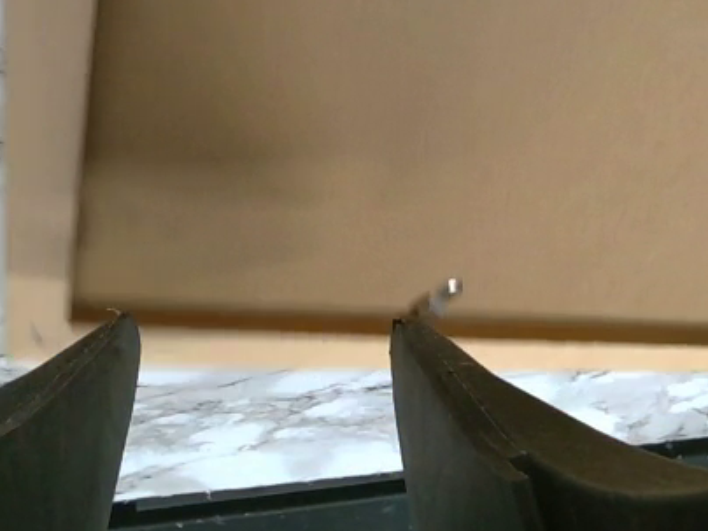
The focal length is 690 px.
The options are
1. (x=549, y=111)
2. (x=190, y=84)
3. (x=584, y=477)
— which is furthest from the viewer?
(x=549, y=111)

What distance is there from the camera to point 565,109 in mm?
181

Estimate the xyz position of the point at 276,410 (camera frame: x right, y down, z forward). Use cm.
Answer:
(-2.9, 5.3, 25.2)

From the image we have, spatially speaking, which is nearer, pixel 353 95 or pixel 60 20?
pixel 60 20

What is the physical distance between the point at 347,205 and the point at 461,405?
0.313 ft

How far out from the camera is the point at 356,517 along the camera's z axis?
0.339 meters

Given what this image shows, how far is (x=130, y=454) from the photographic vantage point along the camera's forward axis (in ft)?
0.818

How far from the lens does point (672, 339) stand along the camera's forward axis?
10.58 inches

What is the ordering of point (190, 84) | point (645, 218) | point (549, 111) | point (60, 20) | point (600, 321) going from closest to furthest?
point (60, 20), point (190, 84), point (549, 111), point (645, 218), point (600, 321)

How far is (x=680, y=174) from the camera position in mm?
210

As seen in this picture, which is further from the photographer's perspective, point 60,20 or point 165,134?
point 165,134

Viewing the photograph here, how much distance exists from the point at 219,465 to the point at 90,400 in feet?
0.574

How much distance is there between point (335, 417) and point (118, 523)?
0.362ft

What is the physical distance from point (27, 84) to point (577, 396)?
25.0cm

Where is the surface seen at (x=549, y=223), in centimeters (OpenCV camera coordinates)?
(5.8, -1.3, 20.9)

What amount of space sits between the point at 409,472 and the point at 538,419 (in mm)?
42

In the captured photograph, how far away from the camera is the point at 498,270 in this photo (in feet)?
0.714

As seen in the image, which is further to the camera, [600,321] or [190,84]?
[600,321]

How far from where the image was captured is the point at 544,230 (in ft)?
0.693

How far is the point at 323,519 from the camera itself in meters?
0.332

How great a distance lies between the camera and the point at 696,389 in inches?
12.77

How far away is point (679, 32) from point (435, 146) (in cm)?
6.6

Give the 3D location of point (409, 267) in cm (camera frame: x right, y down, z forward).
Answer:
(1.6, 0.0, 20.6)
